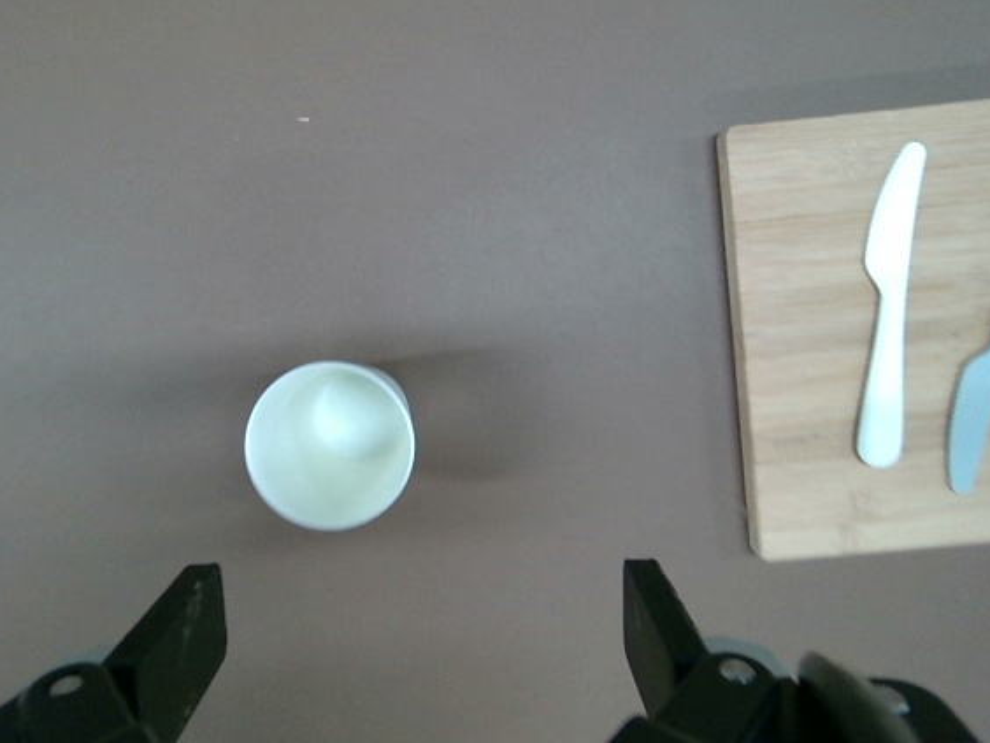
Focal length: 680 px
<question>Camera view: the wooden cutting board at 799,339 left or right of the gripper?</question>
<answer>right</answer>
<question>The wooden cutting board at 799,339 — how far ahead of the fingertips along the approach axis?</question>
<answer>~8 inches</answer>
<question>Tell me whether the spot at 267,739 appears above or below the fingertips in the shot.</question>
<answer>below</answer>
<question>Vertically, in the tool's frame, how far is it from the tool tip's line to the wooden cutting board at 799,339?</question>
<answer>up: 1 inch</answer>
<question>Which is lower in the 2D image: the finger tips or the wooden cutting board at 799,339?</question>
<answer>the finger tips</answer>
